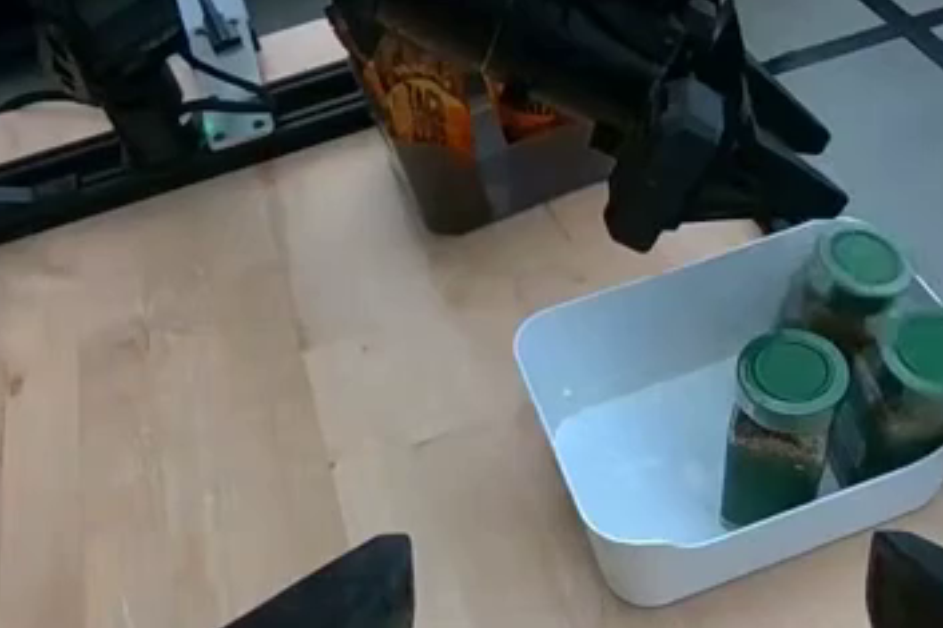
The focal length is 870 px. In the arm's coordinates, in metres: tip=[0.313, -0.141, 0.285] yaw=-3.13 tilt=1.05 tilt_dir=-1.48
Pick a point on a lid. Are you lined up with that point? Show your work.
Lid: pixel (933, 343)
Spot straight below the gripper: below the picture
Error right in the picture ~ 0.120 m
Error up in the picture ~ 0.194 m
Picture right, in the arm's axes = (cos(yaw), sin(yaw)) = (cos(-3.13), sin(-3.13)) = (-1.000, -0.012)
Picture up, in the arm's axes = (-sin(yaw), cos(yaw)) = (0.012, -1.000)
Move = error right * picture right + error up * picture up = 0.120 * (-1.000, -0.012) + 0.194 * (0.012, -1.000) = (-0.118, -0.195) m
Target = tip + move = (0.313, -0.141) + (-0.118, -0.195) = (0.195, -0.336) m
Distance to move = sqrt((-0.118)**2 + (-0.195)**2) = 0.228 m
Lined up (within 0.02 m)? 0.228 >= 0.02, so no
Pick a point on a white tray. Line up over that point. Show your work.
White tray: pixel (623, 356)
Spot straight below the gripper: below the picture
Error right in the picture ~ -0.009 m
Error up in the picture ~ 0.262 m
Picture right, in the arm's axes = (cos(yaw), sin(yaw)) = (cos(-3.13), sin(-3.13)) = (-1.000, -0.012)
Picture up, in the arm's axes = (-sin(yaw), cos(yaw)) = (0.012, -1.000)
Move = error right * picture right + error up * picture up = -0.009 * (-1.000, -0.012) + 0.262 * (0.012, -1.000) = (0.012, -0.262) m
Target = tip + move = (0.313, -0.141) + (0.012, -0.262) = (0.325, -0.403) m
Distance to move = sqrt(0.012**2 + (-0.262)**2) = 0.262 m
Lined up already (within 0.02 m)? 0.262 >= 0.02, so no
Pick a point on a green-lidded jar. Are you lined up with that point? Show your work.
Green-lidded jar: pixel (789, 372)
Spot straight below the gripper: below the picture
Error right in the picture ~ 0.060 m
Error up in the picture ~ 0.181 m
Picture right, in the arm's axes = (cos(yaw), sin(yaw)) = (cos(-3.13), sin(-3.13)) = (-1.000, -0.012)
Picture up, in the arm's axes = (-sin(yaw), cos(yaw)) = (0.012, -1.000)
Move = error right * picture right + error up * picture up = 0.060 * (-1.000, -0.012) + 0.181 * (0.012, -1.000) = (-0.058, -0.182) m
Target = tip + move = (0.313, -0.141) + (-0.058, -0.182) = (0.255, -0.323) m
Distance to move = sqrt((-0.058)**2 + (-0.182)**2) = 0.191 m
Lined up (within 0.02 m)? 0.191 >= 0.02, so no
